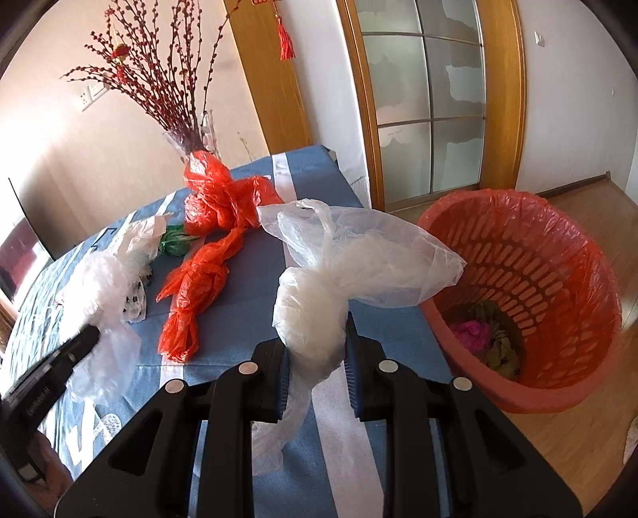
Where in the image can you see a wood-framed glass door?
(423,95)

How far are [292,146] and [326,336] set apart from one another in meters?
0.85

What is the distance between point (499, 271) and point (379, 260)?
330 millimetres

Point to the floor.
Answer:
(578, 438)

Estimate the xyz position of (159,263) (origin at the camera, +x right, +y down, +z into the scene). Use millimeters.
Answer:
(-215, 6, 284)

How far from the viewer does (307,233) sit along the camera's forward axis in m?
0.14

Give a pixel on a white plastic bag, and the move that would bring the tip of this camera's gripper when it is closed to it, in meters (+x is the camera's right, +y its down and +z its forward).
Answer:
(351, 262), offset (0.016, -0.035, -0.005)

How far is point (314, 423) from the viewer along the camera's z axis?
5.01 inches

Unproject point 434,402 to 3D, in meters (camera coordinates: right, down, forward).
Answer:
(0.037, 0.046, 0.063)

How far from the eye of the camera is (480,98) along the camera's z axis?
1.02 metres

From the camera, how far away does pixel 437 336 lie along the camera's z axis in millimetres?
157

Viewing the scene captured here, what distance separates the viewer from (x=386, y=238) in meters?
0.14

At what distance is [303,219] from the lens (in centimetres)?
15.0

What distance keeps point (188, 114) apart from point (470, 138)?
1546 mm

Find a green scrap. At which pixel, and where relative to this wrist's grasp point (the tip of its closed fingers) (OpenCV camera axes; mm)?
[174,242], offset (-178, -56, 136)

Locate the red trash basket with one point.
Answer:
(558,246)

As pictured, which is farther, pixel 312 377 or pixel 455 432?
pixel 312 377

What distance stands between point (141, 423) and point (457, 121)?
1.64 m

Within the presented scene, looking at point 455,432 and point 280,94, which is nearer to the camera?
point 455,432

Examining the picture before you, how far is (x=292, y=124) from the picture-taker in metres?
0.76

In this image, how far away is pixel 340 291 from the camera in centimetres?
11.5

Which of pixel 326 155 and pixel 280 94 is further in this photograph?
pixel 280 94
